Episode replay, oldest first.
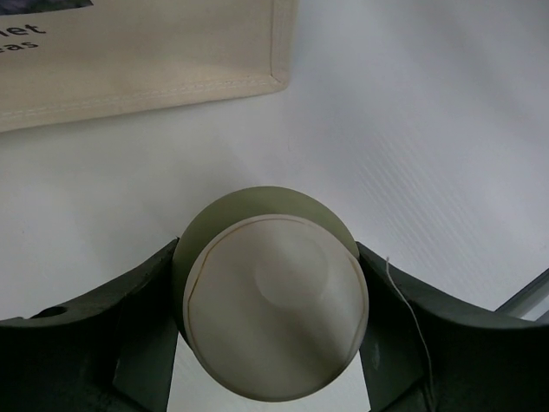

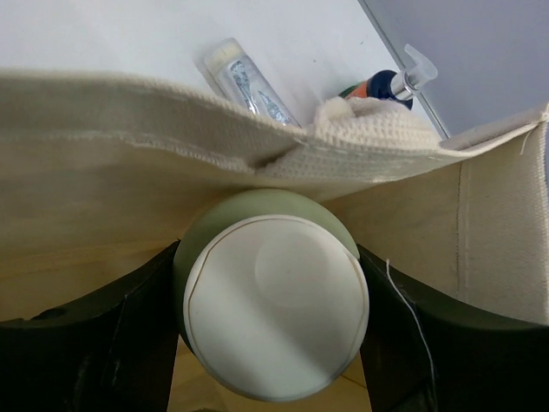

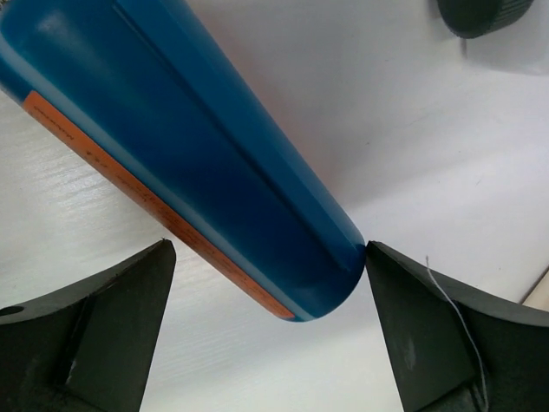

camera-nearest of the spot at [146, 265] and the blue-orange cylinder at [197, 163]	the blue-orange cylinder at [197, 163]
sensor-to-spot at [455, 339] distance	76 millimeters
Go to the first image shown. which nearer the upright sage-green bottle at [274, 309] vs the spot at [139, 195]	the upright sage-green bottle at [274, 309]
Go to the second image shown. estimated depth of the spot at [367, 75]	530 millimeters
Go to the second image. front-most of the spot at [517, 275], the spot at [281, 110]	the spot at [517, 275]
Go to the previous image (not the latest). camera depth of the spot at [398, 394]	87 millimeters
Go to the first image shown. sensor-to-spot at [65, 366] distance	60 millimeters
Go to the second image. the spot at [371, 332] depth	110 millimeters
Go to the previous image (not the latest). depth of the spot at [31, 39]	334 millimeters
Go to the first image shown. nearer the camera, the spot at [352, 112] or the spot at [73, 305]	the spot at [73, 305]
